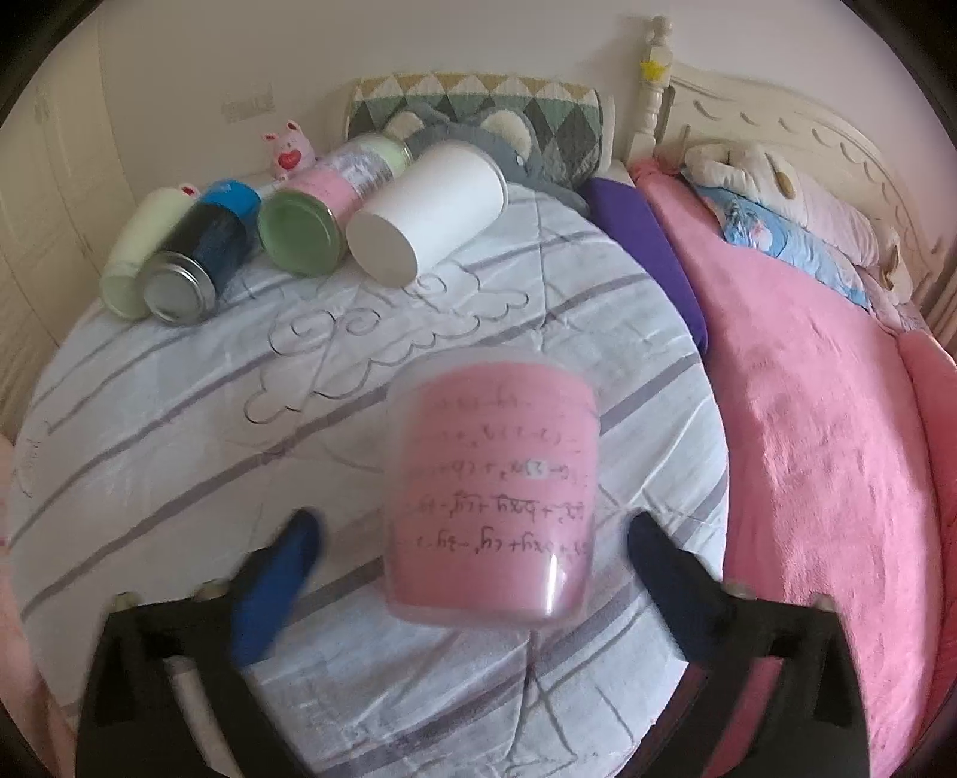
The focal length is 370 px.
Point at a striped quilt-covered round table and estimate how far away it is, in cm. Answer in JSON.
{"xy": [178, 419], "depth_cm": 15.1}
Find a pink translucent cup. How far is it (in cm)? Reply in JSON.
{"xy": [490, 497], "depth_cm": 8.3}
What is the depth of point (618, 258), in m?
0.24
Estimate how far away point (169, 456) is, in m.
0.14
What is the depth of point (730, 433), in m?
0.40
